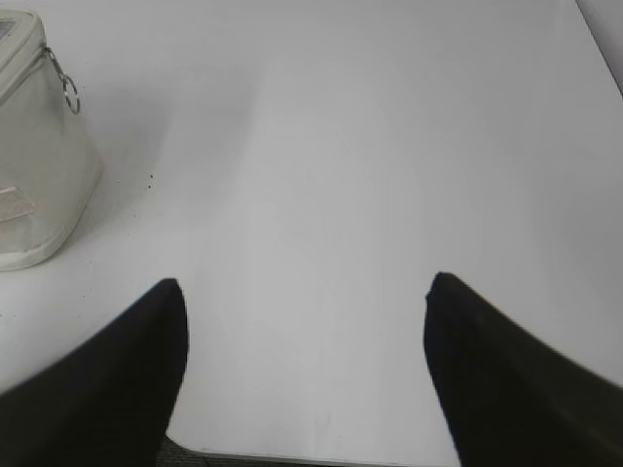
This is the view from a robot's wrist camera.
* **point 531,401 compared to point 79,208, nearer:** point 531,401
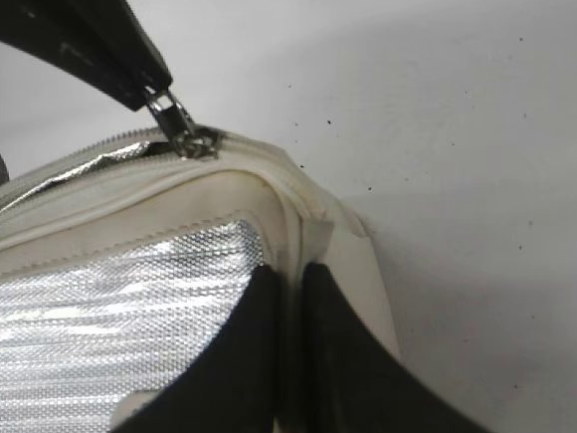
* **point 14,106 compared to point 575,291, nearer:** point 575,291
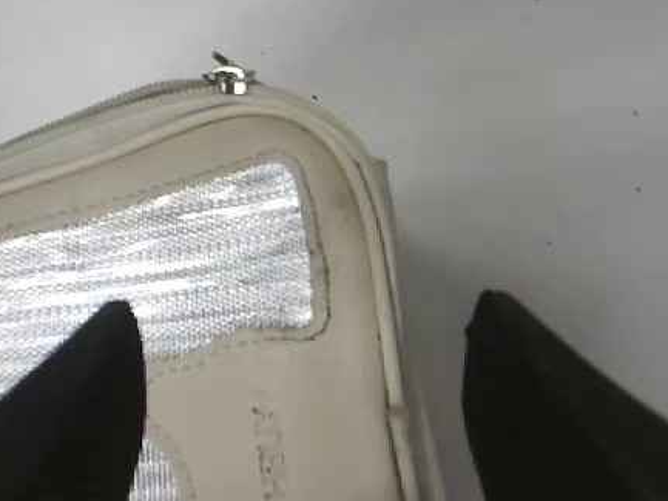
* **point 637,79 compared to point 101,466, nearer:** point 101,466
